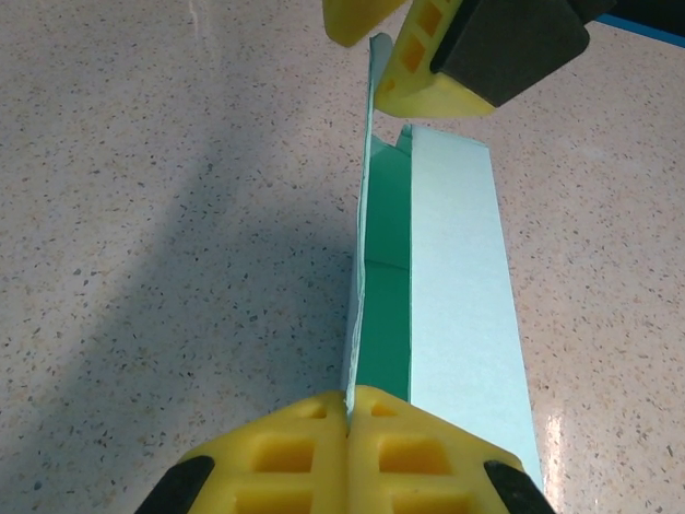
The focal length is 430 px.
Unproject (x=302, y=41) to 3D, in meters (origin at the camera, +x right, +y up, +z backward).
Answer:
(-0.038, 0.202, -0.396)

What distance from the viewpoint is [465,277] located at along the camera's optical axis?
147 millimetres

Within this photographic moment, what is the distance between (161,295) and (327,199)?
125 mm

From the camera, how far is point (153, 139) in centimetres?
30.7

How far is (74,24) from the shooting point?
0.366 meters

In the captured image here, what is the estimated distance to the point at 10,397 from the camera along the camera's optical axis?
0.205 metres

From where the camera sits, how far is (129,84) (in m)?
0.335

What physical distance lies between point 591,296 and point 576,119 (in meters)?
0.190

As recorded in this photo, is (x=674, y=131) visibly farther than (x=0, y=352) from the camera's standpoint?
Yes

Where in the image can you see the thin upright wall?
(364, 247)

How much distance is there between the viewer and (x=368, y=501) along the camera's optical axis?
5.4 cm

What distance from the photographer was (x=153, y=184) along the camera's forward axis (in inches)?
11.24

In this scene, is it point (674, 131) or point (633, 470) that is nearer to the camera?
point (633, 470)

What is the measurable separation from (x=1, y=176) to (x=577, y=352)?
382 millimetres

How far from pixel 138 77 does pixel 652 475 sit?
43.7 centimetres

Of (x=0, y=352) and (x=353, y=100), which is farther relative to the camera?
(x=353, y=100)

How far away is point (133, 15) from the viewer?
38.3 centimetres

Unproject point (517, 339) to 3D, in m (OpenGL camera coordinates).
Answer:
(0.056, -0.027, -0.137)
